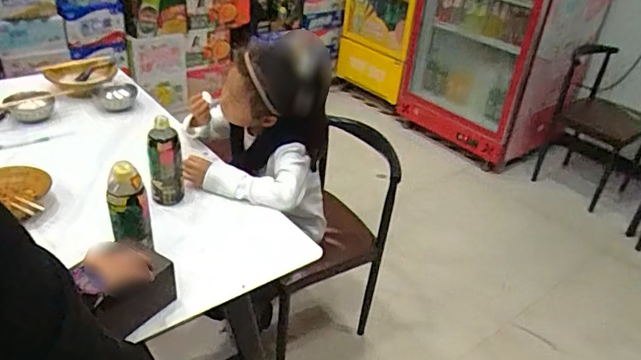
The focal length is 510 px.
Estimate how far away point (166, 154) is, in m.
1.022
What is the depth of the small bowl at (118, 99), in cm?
144.5
